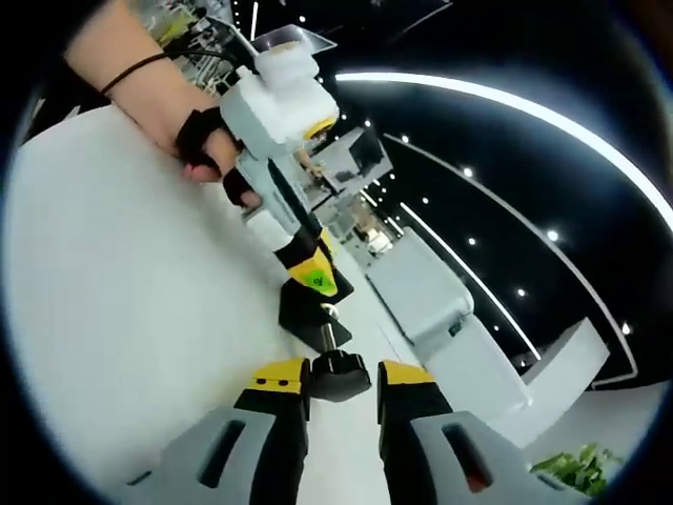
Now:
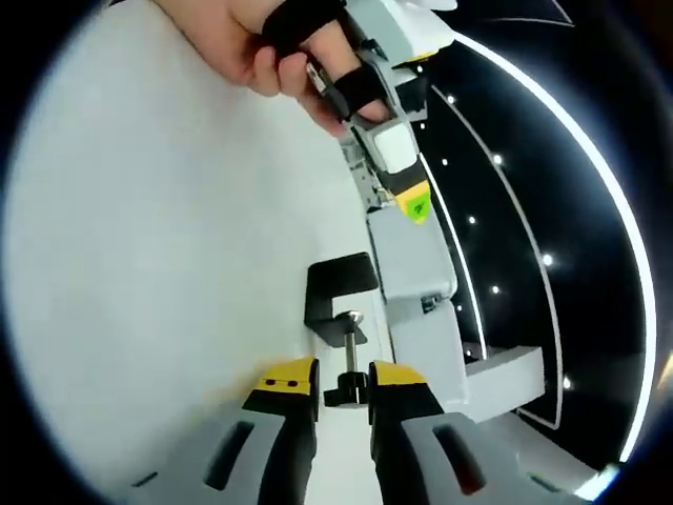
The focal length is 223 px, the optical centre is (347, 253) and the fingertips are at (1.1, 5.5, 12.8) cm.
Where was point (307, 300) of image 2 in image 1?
[281, 311]
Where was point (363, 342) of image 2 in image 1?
[349, 337]
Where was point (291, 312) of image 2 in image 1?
[266, 321]
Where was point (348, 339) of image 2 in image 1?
[325, 329]
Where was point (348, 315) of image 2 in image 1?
[321, 308]
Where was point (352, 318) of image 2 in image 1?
[326, 311]
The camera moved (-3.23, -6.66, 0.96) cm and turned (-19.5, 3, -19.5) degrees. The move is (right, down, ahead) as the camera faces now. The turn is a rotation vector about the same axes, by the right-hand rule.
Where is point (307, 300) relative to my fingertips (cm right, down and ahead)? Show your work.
Match in image 1: (281, 311)
Lens distortion: small
Without the rotation = (281, 311) rotated by (19.5, -3, 19.5) degrees = (266, 208)
Disparity in y = 208 - 300 = -92 px
Pixels from centre = 208 - 253 = -45 px
Depth = (focal length * move down - pixels from centre * move ahead) / disparity = (223 * (-6.66) - (-45) * 0.96) / (-92) = (-1485.18 - (-43.2)) / (-92) = -1441.98 / (-92) = 15.7 cm
Right of the camera = (x - centre x) * depth / focal length = (307 - 347) * 15.7 / 223 = -2.8 cm
Down from the camera = (y - centre y) * depth / focal length = (300 - 253) * 15.7 / 223 = 3.3 cm
From the fingertips = (right, down, depth) - fingertips = (-2.8, 3.3, 15.7) - (1.1, 5.5, 12.8) = (-3.9, -2.2, 2.9) cm
Would the fingertips close on that exact spot? no
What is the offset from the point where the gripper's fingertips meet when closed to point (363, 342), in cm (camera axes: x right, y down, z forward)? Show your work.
Match in image 1: (349, 337)
Lens distortion: small
Without the rotation = (349, 337) rotated by (19.5, -3, 19.5) degrees = (324, 253)
Disparity in y = 253 - 342 = -89 px
Pixels from centre = 253 - 253 = 0 px
Depth = (focal length * move down - pixels from centre * move ahead) / disparity = (223 * (-6.66) - 0 * 0.96) / (-89) = (-1485.18 - 0) / (-89) = -1485.18 / (-89) = 16.7 cm
Right of the camera ≈ 1.3 cm
Down from the camera ≈ 7.1 cm
From the fingertips = (right, down, depth) - fingertips = (1.3, 7.1, 16.7) - (1.1, 5.5, 12.8) = (0.2, 1.6, 3.9) cm
Would the fingertips close on that exact spot? no
